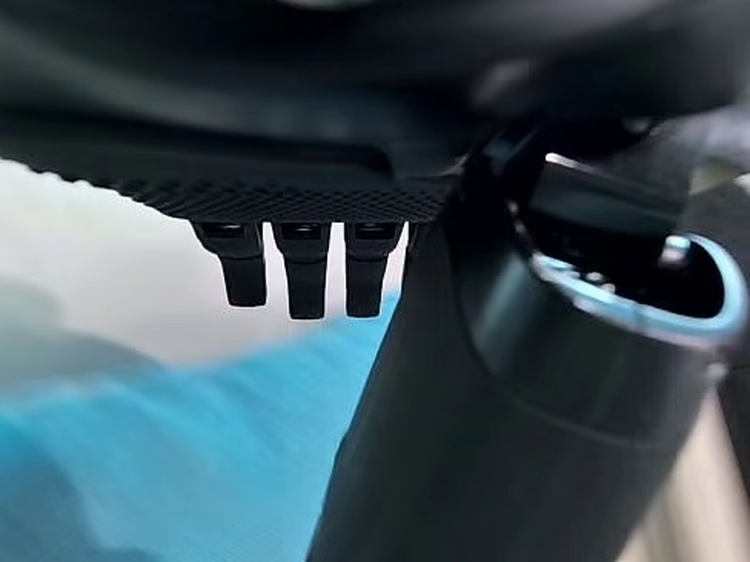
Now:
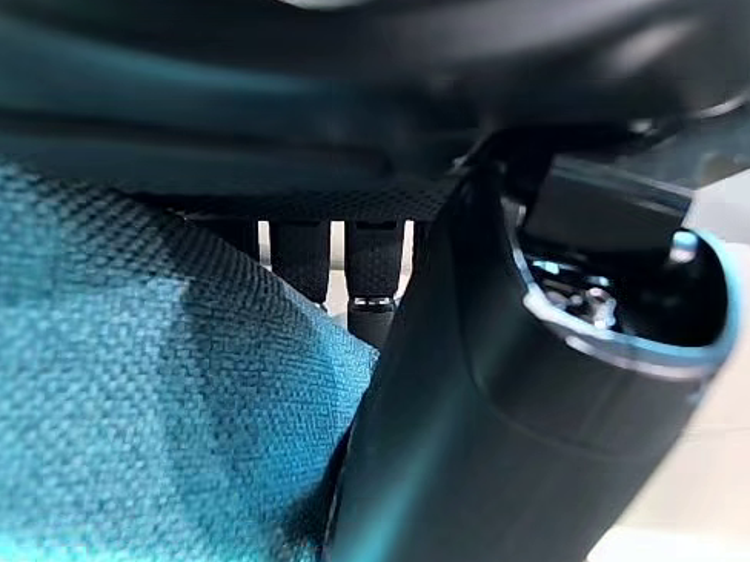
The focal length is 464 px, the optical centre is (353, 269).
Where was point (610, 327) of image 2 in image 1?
on the gripper
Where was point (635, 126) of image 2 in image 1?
on the gripper
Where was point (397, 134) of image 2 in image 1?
on the gripper
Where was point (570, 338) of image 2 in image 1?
moved
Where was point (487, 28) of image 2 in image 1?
moved
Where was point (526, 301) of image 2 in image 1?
moved
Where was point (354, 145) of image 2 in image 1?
on the gripper
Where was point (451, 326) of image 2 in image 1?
on the gripper
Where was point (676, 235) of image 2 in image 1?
on the gripper
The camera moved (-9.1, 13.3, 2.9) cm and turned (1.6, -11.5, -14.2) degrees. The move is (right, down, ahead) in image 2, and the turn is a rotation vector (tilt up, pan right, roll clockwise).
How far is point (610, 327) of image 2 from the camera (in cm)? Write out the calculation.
Same point in image 1: it moves with the camera, so can't triangulate
Depth ~ 5.7 cm
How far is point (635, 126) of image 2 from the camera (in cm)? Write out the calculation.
Same point in image 1: it moves with the camera, so can't triangulate
Depth ~ 5.7 cm
